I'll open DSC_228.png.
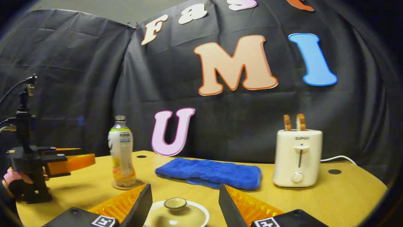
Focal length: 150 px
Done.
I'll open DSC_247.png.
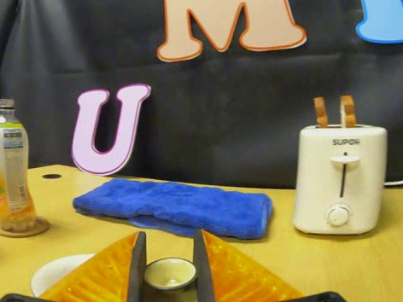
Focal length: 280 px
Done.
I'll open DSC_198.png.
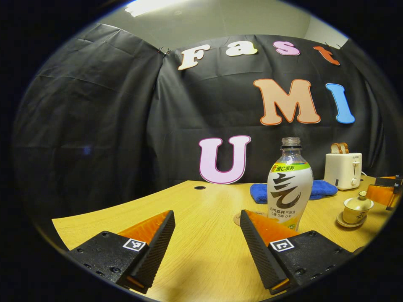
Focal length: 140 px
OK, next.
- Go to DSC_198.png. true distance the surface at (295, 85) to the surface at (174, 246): 92.9 cm.
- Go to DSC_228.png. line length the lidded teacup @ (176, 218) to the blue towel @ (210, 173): 26.8 cm.
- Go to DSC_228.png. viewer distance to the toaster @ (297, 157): 28.4 cm.
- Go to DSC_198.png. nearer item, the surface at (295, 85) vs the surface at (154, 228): The surface at (154, 228).
